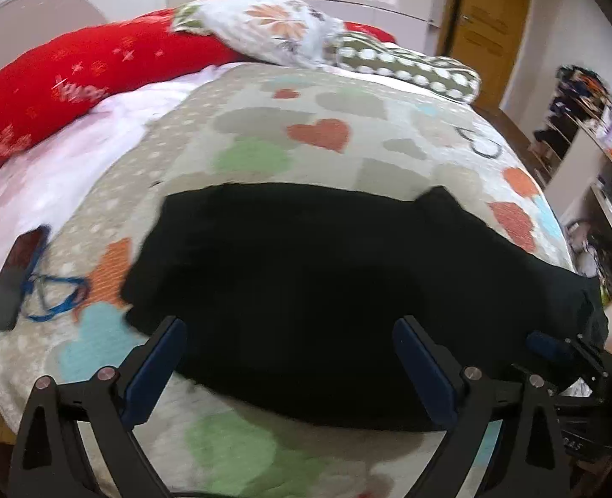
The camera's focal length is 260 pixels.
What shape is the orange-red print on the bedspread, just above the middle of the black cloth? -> A heart
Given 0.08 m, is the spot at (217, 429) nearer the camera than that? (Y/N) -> N
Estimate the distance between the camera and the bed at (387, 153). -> Depth: 0.325 m.
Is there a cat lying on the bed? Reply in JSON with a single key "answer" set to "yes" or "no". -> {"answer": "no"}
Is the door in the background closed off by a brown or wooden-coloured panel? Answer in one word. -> Yes
